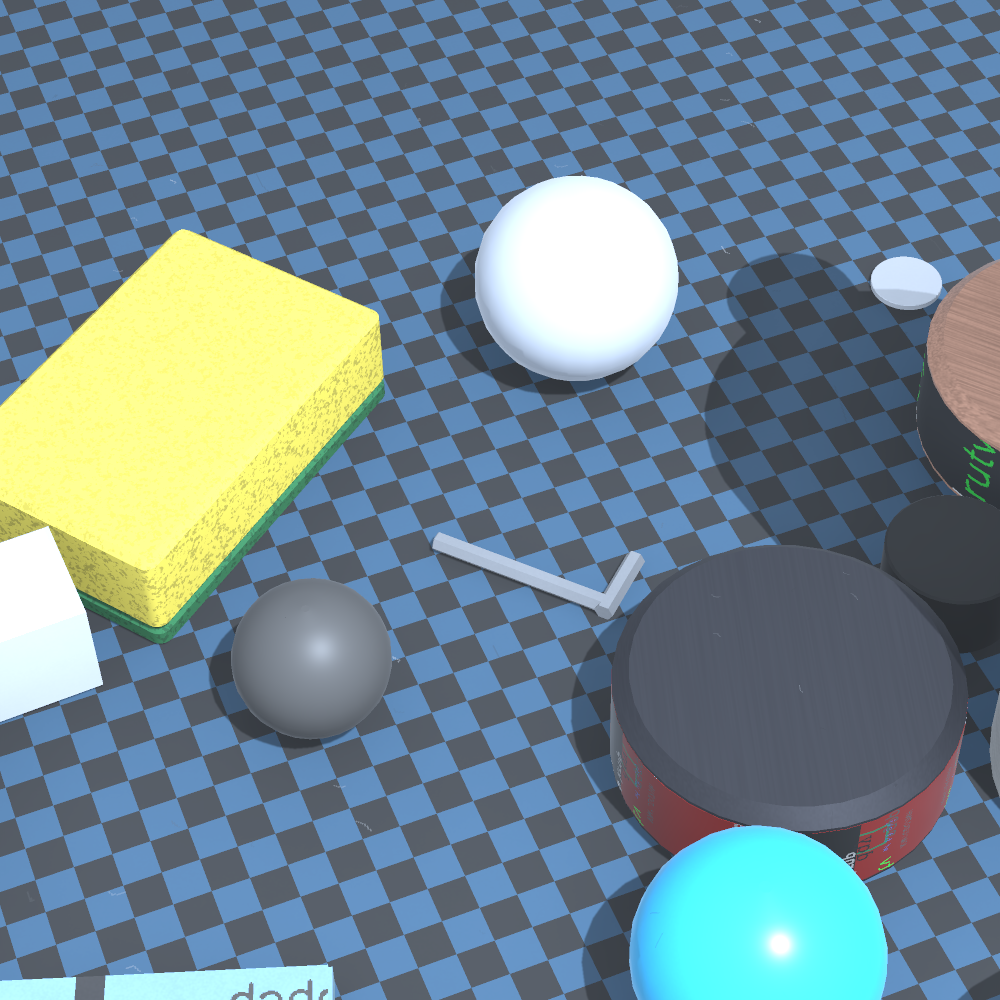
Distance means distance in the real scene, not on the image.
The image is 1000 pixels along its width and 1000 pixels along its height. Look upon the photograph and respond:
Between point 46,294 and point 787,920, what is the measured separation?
1.050 ft

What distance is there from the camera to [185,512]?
0.625 m

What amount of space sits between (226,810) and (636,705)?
106mm

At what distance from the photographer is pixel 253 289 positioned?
677 millimetres

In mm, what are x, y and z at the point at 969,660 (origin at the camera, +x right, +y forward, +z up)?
(120, 631, -41)

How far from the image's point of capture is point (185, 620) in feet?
2.105

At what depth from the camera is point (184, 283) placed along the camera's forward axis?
2.227 ft

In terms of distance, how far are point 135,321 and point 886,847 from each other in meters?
0.248

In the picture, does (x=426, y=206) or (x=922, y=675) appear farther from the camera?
(x=426, y=206)

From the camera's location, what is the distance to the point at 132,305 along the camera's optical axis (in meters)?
0.674

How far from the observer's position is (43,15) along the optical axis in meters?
0.810

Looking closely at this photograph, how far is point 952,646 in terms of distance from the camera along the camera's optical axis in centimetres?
59.3

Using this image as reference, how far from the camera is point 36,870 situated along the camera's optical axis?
23.42 inches

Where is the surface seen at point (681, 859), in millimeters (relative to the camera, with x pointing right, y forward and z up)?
(40, 539, -79)

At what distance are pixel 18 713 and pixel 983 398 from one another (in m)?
0.262

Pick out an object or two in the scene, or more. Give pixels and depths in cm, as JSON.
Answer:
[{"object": "sponge", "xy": [183, 426], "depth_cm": 64.4}, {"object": "cylinder", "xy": [950, 563], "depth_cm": 62.4}]

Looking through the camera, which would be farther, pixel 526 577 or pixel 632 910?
pixel 526 577

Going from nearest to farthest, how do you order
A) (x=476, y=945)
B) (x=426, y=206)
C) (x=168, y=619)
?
1. (x=476, y=945)
2. (x=168, y=619)
3. (x=426, y=206)
